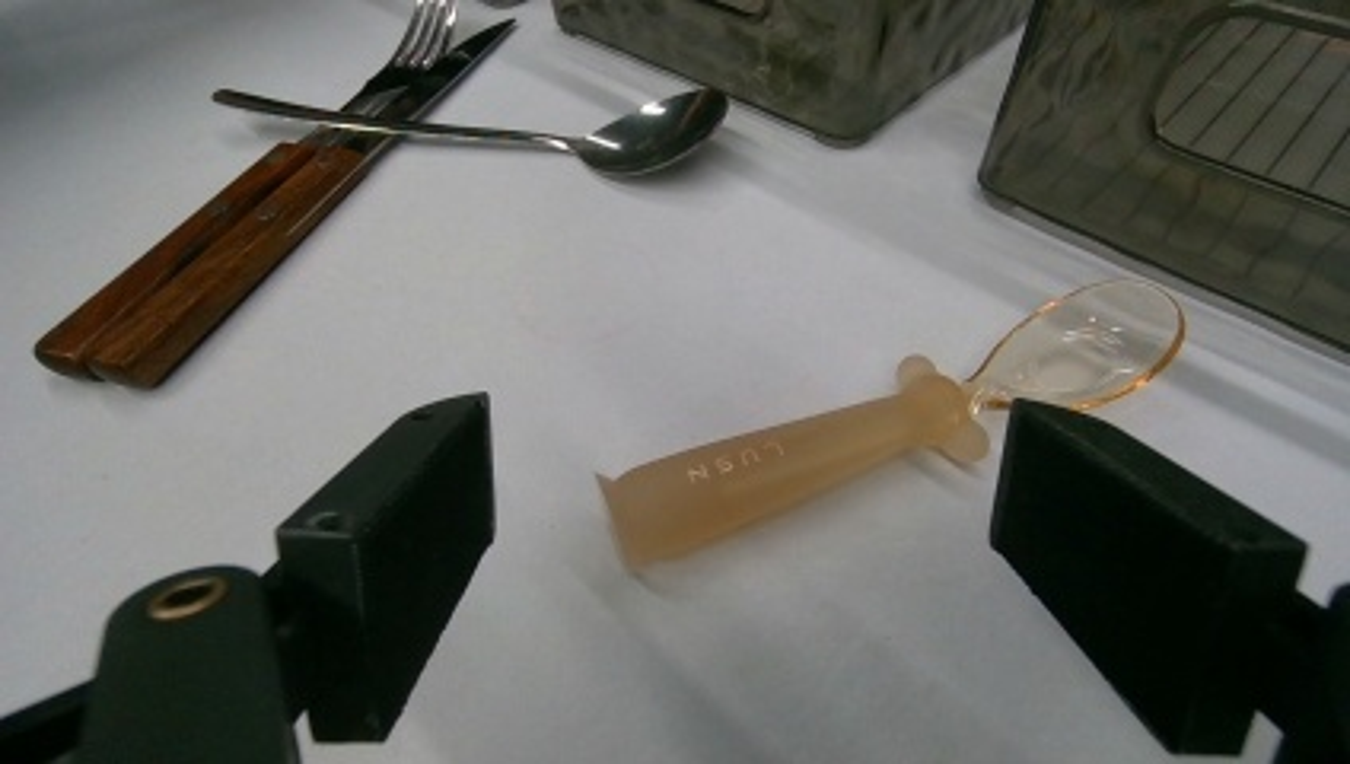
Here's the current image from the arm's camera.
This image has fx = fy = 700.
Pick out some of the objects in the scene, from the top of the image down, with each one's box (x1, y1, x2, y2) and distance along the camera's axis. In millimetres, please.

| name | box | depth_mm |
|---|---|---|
| gray translucent plastic basket | [981, 0, 1350, 350] | 218 |
| wooden handled knife | [35, 19, 516, 388] | 177 |
| metal spoon | [213, 89, 729, 175] | 209 |
| beige plastic spoon | [599, 280, 1184, 570] | 158 |

